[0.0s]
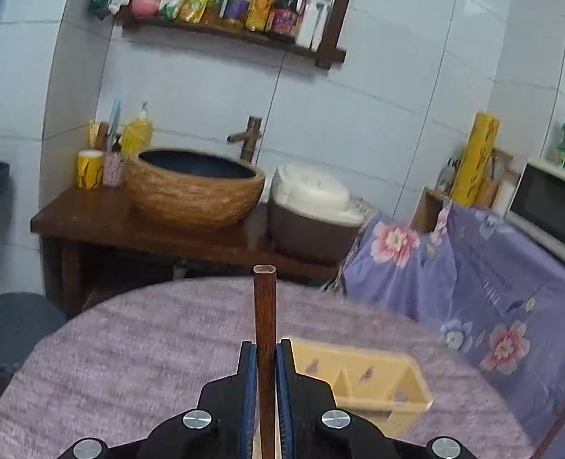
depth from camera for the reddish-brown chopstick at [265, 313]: 11.1 cm
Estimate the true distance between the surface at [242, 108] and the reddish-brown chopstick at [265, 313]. 114.1 cm
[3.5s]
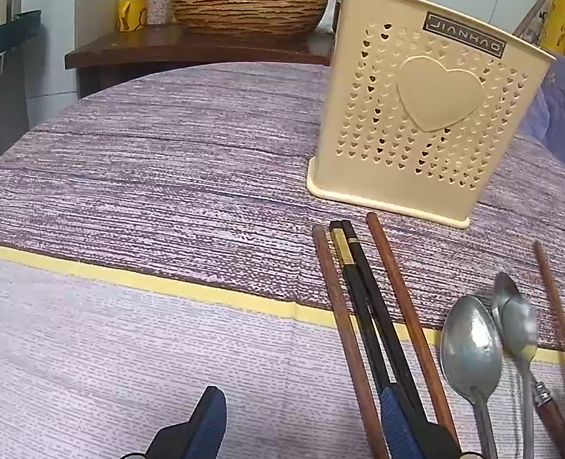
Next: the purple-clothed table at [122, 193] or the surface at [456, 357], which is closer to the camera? the surface at [456, 357]
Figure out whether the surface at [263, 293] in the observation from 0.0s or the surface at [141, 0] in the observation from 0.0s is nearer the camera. the surface at [263, 293] in the observation from 0.0s
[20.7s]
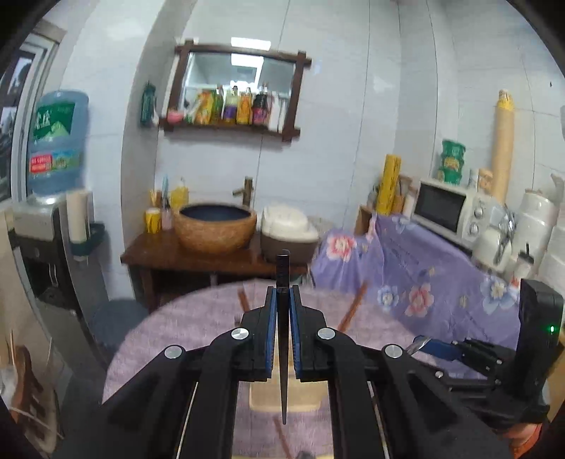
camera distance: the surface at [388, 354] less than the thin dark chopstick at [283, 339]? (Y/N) Y
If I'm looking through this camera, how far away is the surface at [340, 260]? 88.9 cm
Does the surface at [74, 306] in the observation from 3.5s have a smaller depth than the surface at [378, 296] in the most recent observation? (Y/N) Y
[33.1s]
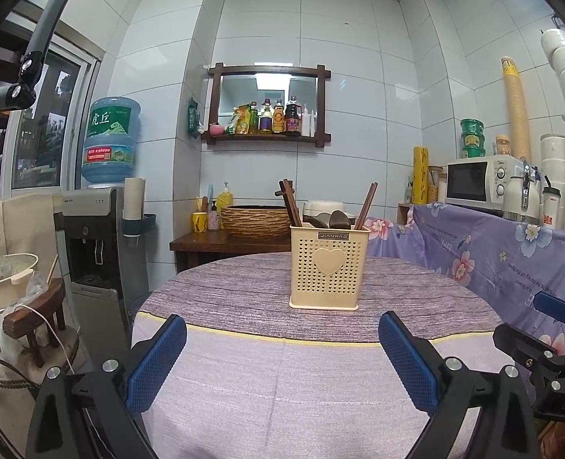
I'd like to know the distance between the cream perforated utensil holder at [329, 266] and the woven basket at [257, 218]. 64.5 cm
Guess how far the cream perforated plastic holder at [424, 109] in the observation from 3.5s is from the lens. 21.8 cm
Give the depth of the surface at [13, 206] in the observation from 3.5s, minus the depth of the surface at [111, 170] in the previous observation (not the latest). -40.3 cm
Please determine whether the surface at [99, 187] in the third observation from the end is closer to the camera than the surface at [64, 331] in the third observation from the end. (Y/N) N
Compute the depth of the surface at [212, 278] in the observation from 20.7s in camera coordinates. 107.4 cm
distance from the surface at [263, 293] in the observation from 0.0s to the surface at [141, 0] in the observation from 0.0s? 113.8 cm
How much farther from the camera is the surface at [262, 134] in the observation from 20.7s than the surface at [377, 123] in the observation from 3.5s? 86.2 cm
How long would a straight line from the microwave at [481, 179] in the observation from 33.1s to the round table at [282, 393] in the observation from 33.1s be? 116.8 cm
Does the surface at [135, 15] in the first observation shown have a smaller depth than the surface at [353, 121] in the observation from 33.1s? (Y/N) Y
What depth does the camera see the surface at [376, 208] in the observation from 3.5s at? 27.0 cm
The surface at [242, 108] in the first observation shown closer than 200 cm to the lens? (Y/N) Y
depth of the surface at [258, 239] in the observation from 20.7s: 105.8 cm
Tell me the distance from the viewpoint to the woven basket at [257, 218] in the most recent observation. 102.0 cm
